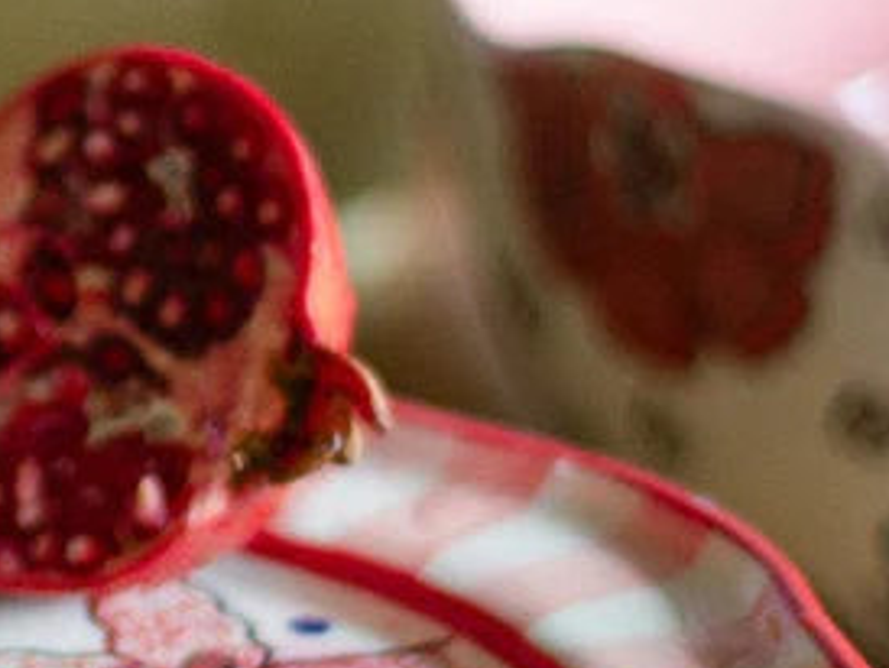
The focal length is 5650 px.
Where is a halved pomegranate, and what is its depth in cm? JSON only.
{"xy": [124, 319], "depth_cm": 68.4}
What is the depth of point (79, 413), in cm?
68.1
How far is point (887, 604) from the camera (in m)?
0.756
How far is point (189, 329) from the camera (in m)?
0.676
